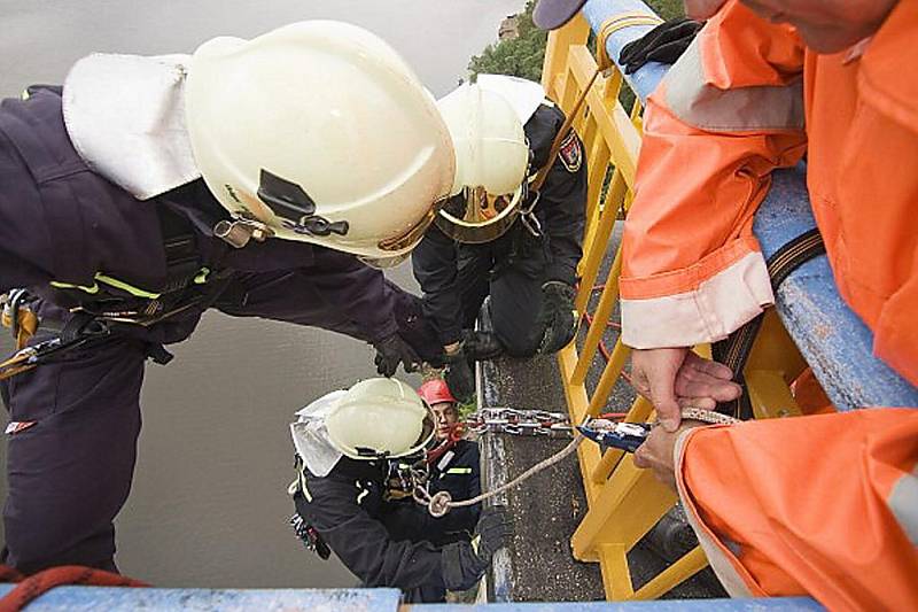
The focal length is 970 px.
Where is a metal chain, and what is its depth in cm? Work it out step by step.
Location: (519, 421)
Opposite edges: (466, 418), (569, 425)
Size in the image = √((569 − 466)² + (425 − 418)²) = 103 px
Real size ≈ 29.0 cm
Depth = focal length × real size ÷ size in the image = 970 × 29.0 ÷ 103 = 273.1 cm
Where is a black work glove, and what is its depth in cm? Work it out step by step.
Location: (660, 44)
Opposite edges: (620, 63), (702, 23)
Size in the image = √((702 − 620)² + (63 − 23)²) = 91 px
Real size ≈ 17.4 cm
Depth = focal length × real size ÷ size in the image = 970 × 17.4 ÷ 91 = 185.5 cm
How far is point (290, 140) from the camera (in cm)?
171.0
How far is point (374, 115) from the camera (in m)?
1.733
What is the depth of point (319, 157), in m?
1.724
